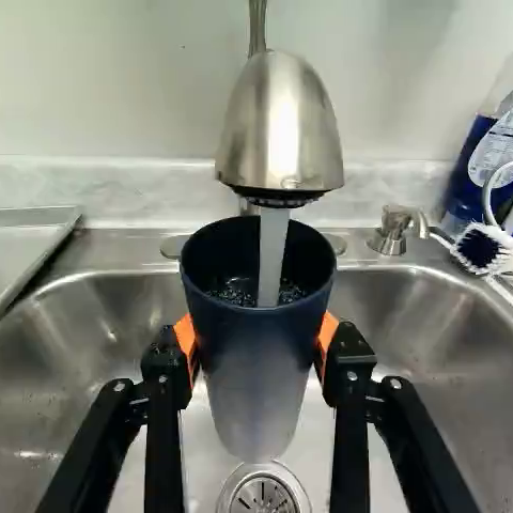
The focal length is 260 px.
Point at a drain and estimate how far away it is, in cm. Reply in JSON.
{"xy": [264, 486], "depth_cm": 32.0}
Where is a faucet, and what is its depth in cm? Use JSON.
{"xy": [388, 241], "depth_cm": 36.4}
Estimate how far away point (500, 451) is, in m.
0.27
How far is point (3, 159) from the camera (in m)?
0.36
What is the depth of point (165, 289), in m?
0.33
